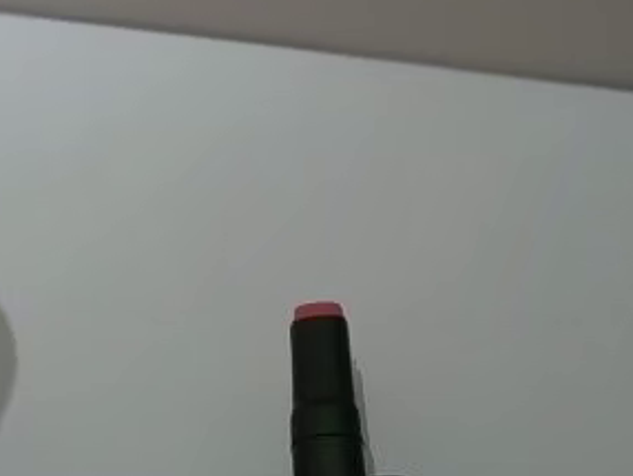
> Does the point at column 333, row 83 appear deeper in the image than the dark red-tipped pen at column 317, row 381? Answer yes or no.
yes
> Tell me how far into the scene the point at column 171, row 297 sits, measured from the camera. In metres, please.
roughly 0.260 metres
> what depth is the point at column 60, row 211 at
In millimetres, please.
roughly 287 millimetres
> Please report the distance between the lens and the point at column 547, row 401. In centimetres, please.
roughly 23.4 centimetres
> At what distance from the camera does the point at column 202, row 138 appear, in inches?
roughly 12.1 inches
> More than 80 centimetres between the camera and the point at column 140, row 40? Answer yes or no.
no
